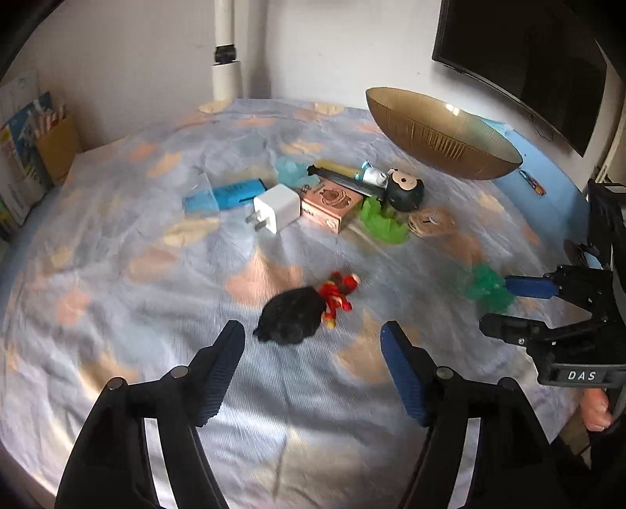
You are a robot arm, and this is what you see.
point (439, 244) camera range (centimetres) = 19.5
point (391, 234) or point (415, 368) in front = point (415, 368)
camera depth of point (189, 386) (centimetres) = 6.6
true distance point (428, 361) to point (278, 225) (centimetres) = 14.5
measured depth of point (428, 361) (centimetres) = 7.9
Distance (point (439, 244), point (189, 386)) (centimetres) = 21.2
